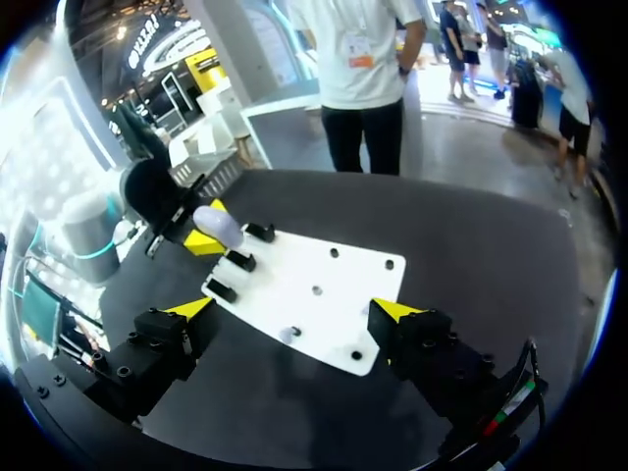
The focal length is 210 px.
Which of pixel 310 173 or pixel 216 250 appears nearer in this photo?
pixel 216 250

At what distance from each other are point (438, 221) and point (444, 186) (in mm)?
85

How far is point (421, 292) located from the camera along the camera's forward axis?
21.7 centimetres

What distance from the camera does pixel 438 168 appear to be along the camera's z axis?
4.258 feet

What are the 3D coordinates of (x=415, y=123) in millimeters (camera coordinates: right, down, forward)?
(725, -679, 1058)

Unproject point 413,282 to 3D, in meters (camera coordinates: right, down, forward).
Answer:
(0.141, 0.067, 0.230)

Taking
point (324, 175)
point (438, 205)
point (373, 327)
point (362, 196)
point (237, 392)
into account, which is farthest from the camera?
point (324, 175)

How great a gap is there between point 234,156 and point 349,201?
34.9 cm

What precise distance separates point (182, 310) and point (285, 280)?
0.219 m

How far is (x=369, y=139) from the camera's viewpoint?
0.799 meters

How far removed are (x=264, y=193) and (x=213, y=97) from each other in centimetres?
449.7

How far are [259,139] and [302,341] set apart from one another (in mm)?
1560

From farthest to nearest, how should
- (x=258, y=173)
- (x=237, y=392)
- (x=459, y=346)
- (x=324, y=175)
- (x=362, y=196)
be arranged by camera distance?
(x=258, y=173) → (x=324, y=175) → (x=362, y=196) → (x=237, y=392) → (x=459, y=346)

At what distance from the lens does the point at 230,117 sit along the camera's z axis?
6.332 ft

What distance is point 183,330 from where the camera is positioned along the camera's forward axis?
0.066 m

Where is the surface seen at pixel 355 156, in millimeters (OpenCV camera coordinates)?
(252, -341, 912)

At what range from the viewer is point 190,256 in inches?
16.13

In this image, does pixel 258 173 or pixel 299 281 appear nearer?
pixel 299 281

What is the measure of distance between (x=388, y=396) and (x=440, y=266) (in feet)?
0.572

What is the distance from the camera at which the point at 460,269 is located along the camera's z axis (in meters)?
0.211

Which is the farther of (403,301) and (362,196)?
(362,196)

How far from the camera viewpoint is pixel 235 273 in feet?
1.094

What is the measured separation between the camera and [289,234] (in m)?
0.347
